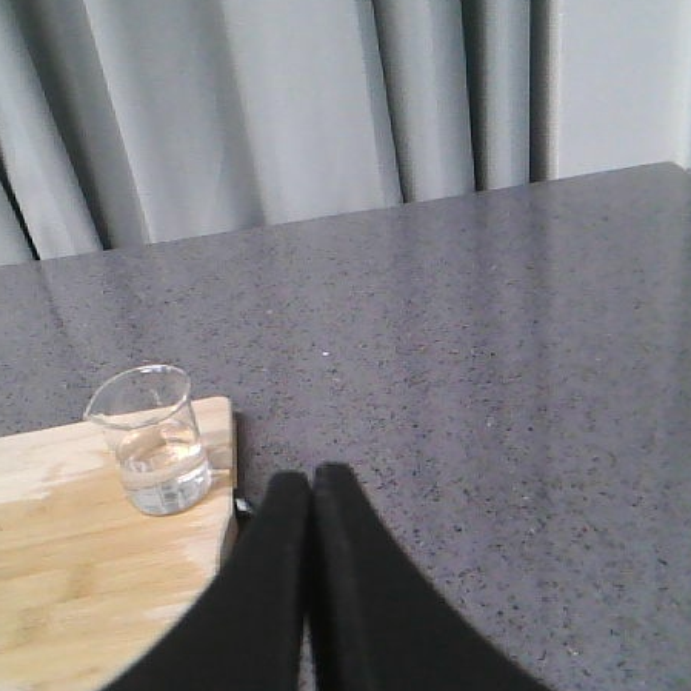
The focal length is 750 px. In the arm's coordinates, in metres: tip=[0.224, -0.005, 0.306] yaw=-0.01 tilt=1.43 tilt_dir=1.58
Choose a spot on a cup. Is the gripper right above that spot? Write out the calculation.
Cup: pixel (143, 410)
Going straight down, the gripper lands: below the image
Gap right in the image: about -0.108 m
Gap up in the image: about 0.221 m
Image right, in the arm's axes = (cos(yaw), sin(yaw)) = (cos(-0.01), sin(-0.01)) = (1.000, -0.010)
Image up, in the arm's axes = (-sin(yaw), cos(yaw)) = (0.010, 1.000)
Move = gap right * image right + gap up * image up = -0.108 * (1.000, -0.010) + 0.221 * (0.010, 1.000) = (-0.106, 0.222) m
Goal = tip + move = (0.224, -0.005) + (-0.106, 0.222) = (0.118, 0.217) m
Distance to move = sqrt((-0.106)^2 + 0.222^2) = 0.246 m
Lined up (within 0.02 m)? 0.246 >= 0.02, so no
